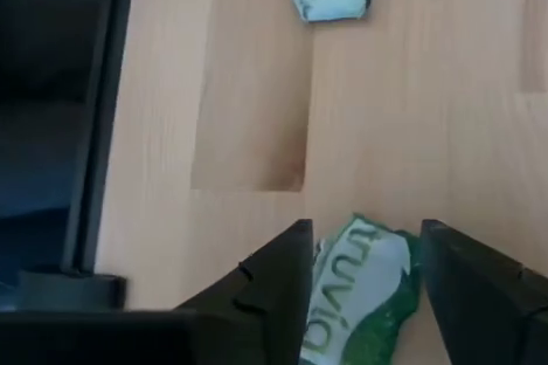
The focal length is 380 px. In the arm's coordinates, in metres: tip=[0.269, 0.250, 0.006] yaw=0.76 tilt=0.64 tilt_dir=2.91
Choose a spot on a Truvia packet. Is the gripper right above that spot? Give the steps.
Truvia packet: at (355, 296)
Where the gripper would land: (373, 233)
Offset right in the image ≈ -0.006 m
Offset up in the image ≈ -0.019 m
Image right, in the arm's axes = (cos(yaw), sin(yaw)) = (cos(0.76), sin(0.76)) = (0.725, 0.689)
Image up, in the arm's axes = (-sin(yaw), cos(yaw)) = (-0.689, 0.725)
Move = offset right * image right + offset up * image up = -0.006 * (0.725, 0.689) + (-0.019) * (-0.689, 0.725) = (0.009, -0.018) m
Target = tip + move = (0.269, 0.250) + (0.009, -0.018) = (0.278, 0.232) m
Length of the move = sqrt(0.009^2 + (-0.018)^2) = 0.02012 m
Lined up (within 0.02 m)? 0.02012 >= 0.02, so no
